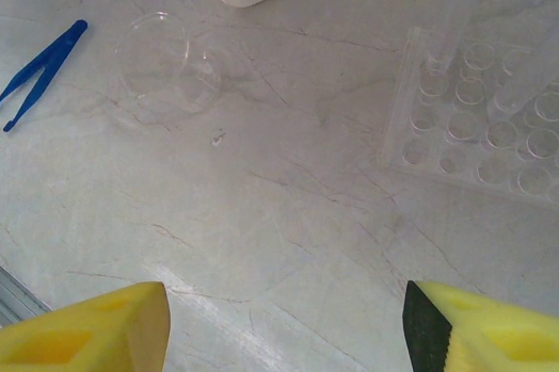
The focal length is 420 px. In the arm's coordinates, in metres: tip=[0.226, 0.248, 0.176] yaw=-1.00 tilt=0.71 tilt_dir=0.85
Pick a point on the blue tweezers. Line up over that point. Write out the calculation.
Blue tweezers: at (51, 59)
Where the gripper would land: (350, 261)
Error right in the picture ≈ -0.226 m
Error up in the picture ≈ 0.155 m
Picture right, in the arm's axes = (cos(yaw), sin(yaw)) = (cos(-1.00), sin(-1.00)) = (0.540, -0.841)
Picture up, in the arm's axes = (-sin(yaw), cos(yaw)) = (0.841, 0.540)
Move = error right × picture right + error up × picture up = -0.226 × (0.540, -0.841) + 0.155 × (0.841, 0.540) = (0.008, 0.274) m
Target = tip + move = (0.226, 0.248) + (0.008, 0.274) = (0.234, 0.522) m
Distance to move = √(0.008² + 0.274²) = 0.274 m
Lined up already (within 0.02 m)? 0.274 ≥ 0.02, so no
